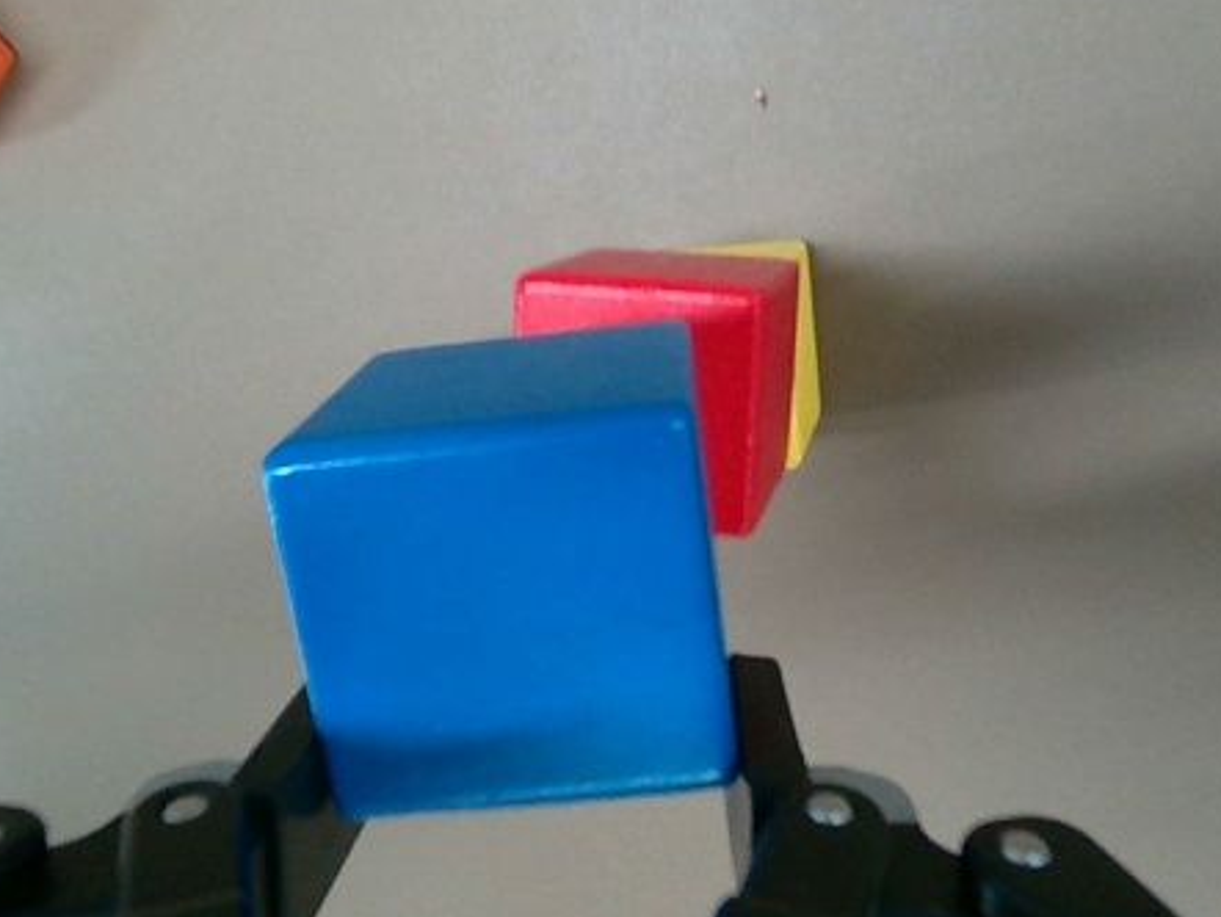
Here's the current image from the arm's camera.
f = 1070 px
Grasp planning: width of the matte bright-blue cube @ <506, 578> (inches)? 2.0 inches
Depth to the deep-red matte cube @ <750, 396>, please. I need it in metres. 0.199 metres
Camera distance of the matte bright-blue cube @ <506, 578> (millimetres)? 128 millimetres
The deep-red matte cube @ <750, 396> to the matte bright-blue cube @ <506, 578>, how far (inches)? 3.2 inches
